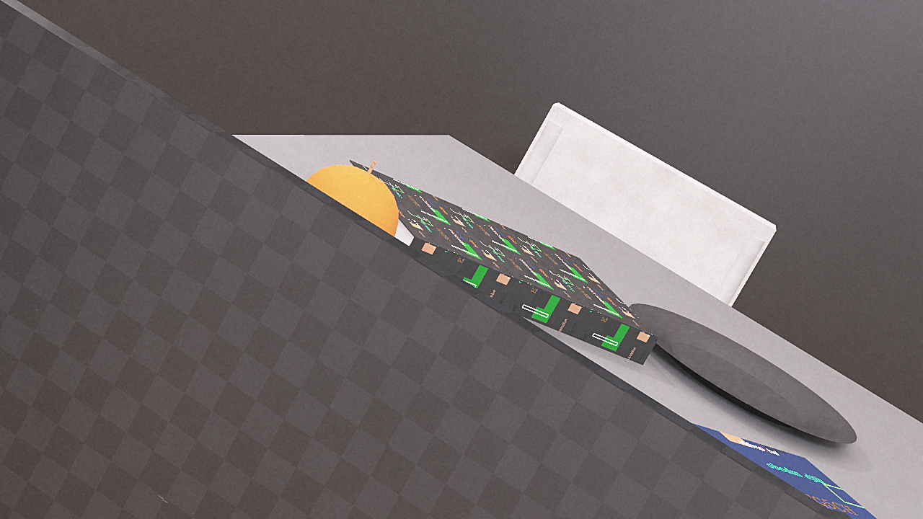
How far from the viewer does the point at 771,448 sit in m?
1.387

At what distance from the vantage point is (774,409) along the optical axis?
184.6 cm

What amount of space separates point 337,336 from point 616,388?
14.0cm

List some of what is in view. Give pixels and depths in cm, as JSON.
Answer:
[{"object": "book", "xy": [519, 272], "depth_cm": 171.8}]

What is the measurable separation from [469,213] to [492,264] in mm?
149

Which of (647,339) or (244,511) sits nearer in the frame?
(244,511)

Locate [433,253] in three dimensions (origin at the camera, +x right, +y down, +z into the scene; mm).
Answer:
(-22, -5, 1654)

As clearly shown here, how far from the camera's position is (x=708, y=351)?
6.334 feet

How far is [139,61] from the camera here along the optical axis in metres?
4.768

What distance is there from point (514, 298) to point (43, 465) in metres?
0.655

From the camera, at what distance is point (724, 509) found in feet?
3.243

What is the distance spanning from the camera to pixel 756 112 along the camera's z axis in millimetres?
4577

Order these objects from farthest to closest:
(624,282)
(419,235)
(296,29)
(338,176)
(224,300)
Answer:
1. (296,29)
2. (624,282)
3. (419,235)
4. (338,176)
5. (224,300)

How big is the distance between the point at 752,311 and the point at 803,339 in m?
0.124

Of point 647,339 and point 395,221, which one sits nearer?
point 395,221

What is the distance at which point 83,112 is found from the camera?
107.8 cm

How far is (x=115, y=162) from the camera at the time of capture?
3.525 feet

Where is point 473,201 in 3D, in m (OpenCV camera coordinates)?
(0.011, -0.055, 2.038)
